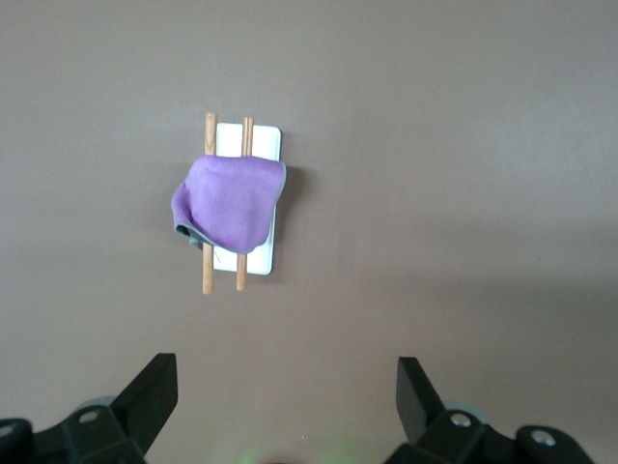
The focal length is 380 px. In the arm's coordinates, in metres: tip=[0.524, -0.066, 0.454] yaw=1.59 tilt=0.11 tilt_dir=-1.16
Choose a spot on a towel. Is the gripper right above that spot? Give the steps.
Towel: pixel (226, 198)
Spot straight below the gripper: (333, 238)
Gap right in the picture ≈ -0.135 m
Gap up in the picture ≈ 0.071 m
Picture right, in the arm's axes = (cos(yaw), sin(yaw)) = (cos(1.59), sin(1.59)) = (-0.019, 1.000)
Picture up, in the arm's axes = (-sin(yaw), cos(yaw)) = (-1.000, -0.019)
Move = gap right · picture right + gap up · picture up = -0.135 · (-0.019, 1.000) + 0.071 · (-1.000, -0.019) = (-0.068, -0.136) m
New position = tip + move = (0.524, -0.066) + (-0.068, -0.136) = (0.456, -0.202) m
Distance to move = √((-0.068)² + (-0.136)²) = 0.152 m
Lined up (within 0.02 m)? 0.152 ≥ 0.02, so no
